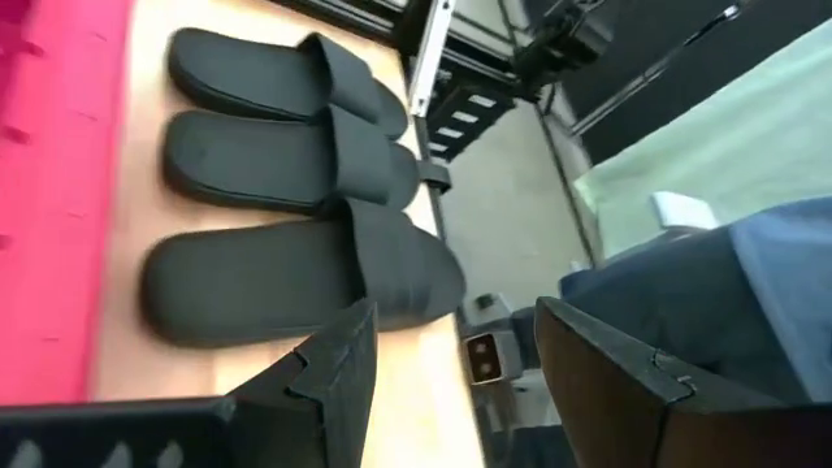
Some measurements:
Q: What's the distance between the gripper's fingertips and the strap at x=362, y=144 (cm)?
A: I estimate 30.1cm.
